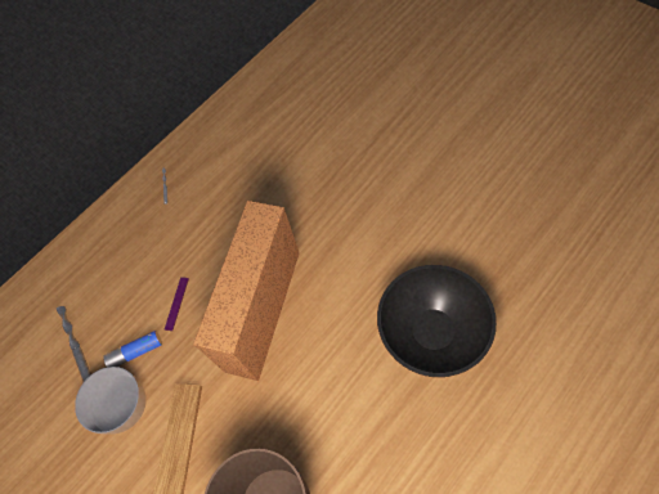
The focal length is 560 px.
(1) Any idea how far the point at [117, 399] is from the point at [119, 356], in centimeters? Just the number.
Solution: 5
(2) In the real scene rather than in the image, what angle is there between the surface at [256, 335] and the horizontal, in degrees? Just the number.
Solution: 90
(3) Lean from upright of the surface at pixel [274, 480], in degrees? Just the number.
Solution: 90
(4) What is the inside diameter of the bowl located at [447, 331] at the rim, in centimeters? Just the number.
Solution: 13
